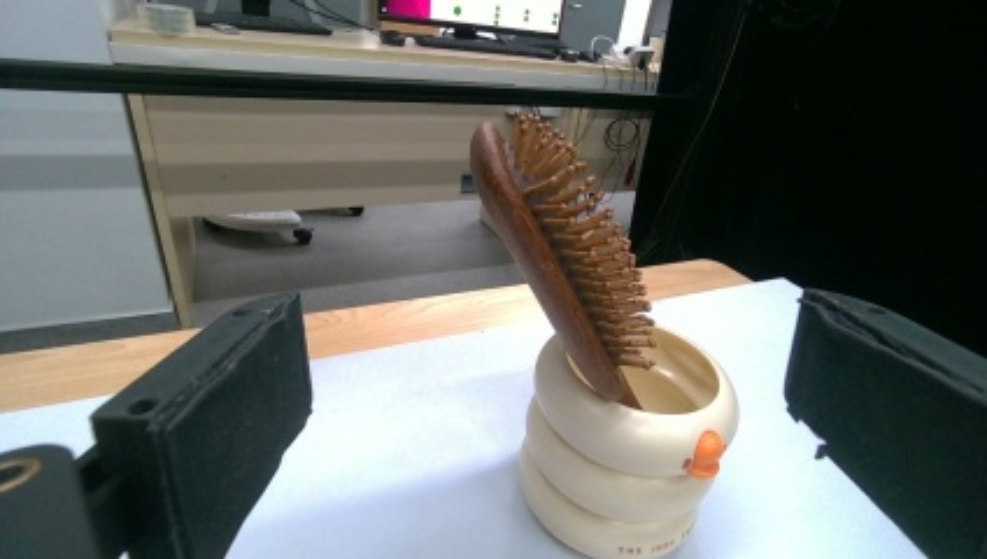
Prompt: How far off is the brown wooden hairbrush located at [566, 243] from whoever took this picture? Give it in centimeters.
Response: 18.5 cm

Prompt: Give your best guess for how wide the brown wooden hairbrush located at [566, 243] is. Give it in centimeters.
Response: 4.2 cm

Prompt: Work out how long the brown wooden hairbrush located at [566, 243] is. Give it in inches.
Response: 4.2 in

